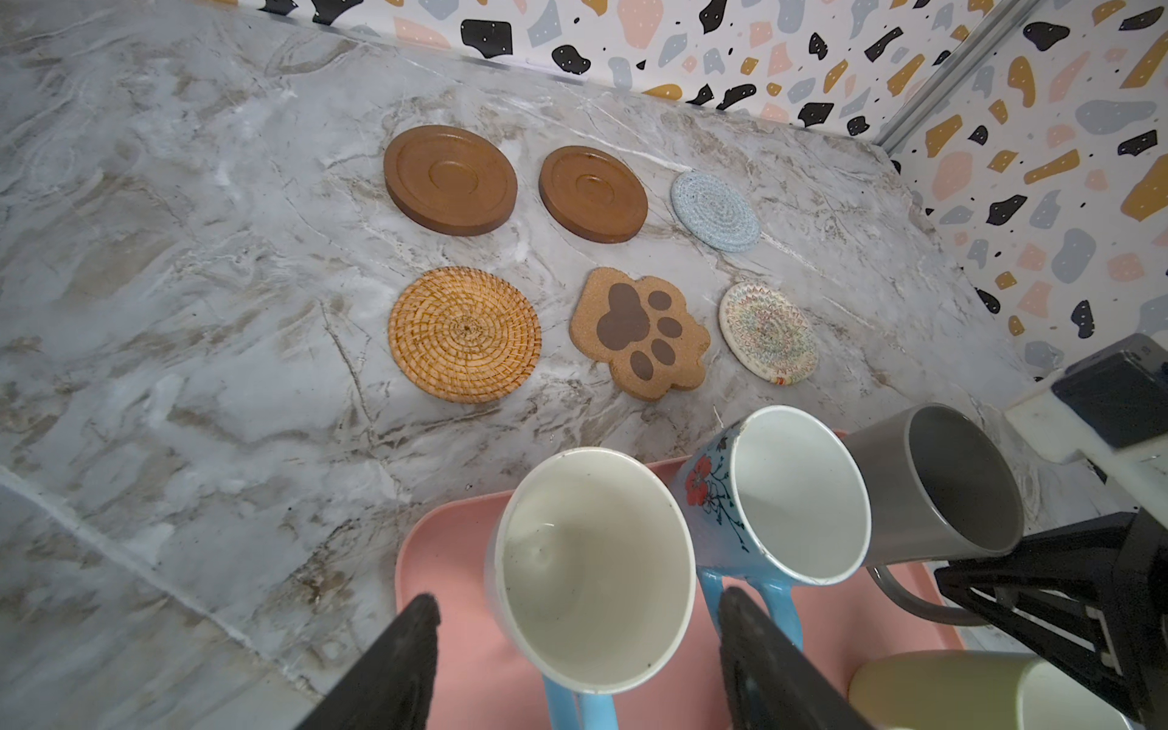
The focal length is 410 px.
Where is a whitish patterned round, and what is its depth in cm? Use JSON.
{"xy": [768, 332], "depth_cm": 38.9}
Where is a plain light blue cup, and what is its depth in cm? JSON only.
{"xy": [593, 556], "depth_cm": 23.6}
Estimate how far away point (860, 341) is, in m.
0.436
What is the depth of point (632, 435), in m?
0.306
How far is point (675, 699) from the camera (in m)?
0.240
